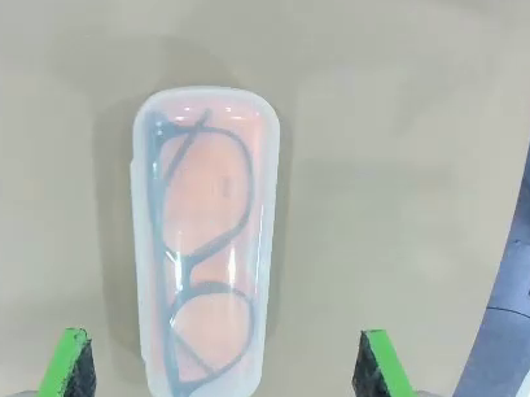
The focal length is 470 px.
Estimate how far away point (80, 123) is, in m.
0.197
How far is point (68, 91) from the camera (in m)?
0.191
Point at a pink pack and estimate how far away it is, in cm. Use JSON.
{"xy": [202, 245], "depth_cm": 22.8}
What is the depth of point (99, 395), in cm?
25.7
